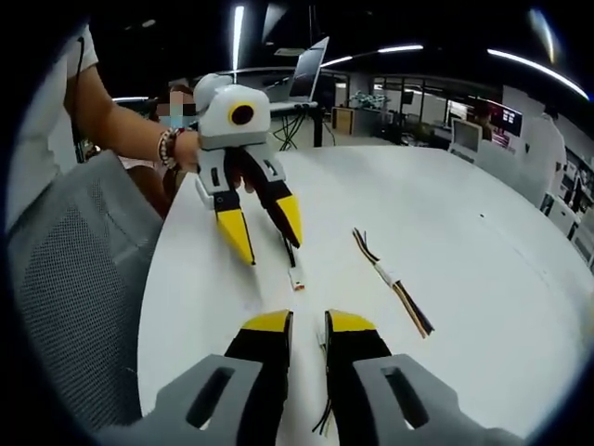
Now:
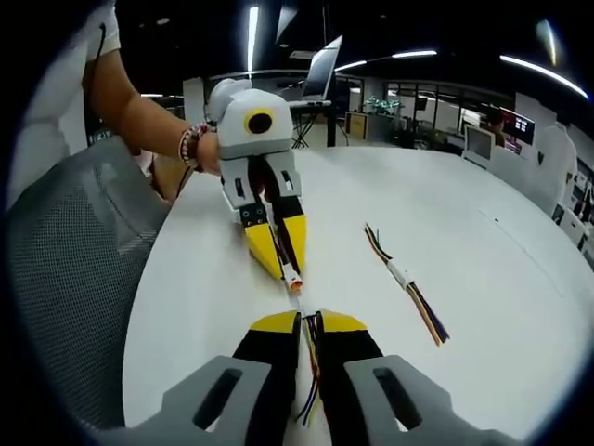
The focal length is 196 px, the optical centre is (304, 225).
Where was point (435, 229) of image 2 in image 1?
[421, 229]
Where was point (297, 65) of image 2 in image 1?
[282, 62]
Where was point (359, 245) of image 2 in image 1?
[348, 248]
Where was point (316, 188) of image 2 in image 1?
[305, 192]
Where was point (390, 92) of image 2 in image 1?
[376, 86]
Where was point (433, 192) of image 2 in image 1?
[419, 191]
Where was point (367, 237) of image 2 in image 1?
[355, 240]
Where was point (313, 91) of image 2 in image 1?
[299, 92]
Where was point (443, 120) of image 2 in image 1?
[429, 113]
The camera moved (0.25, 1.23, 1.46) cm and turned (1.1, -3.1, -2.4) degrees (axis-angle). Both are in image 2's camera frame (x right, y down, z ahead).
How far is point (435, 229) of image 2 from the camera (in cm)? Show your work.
Same point in image 1: (421, 229)
Lens distortion: too large to triangulate
Depth by eye: about 23.5 cm
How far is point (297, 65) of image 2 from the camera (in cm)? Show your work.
Same point in image 1: (282, 62)
Lens distortion: too large to triangulate
Depth by eye: about 422.8 cm
